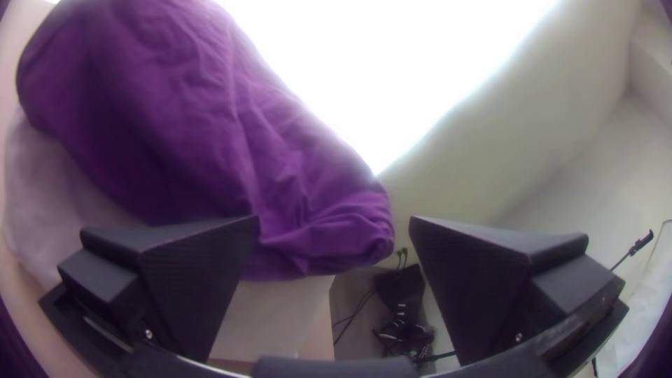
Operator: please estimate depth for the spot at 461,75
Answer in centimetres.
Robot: 55.8 centimetres.
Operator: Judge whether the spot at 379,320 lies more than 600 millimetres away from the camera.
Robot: Yes.
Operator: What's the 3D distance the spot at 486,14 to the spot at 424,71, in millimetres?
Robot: 241 millimetres.
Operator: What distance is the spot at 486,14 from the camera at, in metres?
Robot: 0.433 metres.
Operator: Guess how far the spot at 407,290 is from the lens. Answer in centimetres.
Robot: 133.7 centimetres.
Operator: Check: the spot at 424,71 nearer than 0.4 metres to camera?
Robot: No.
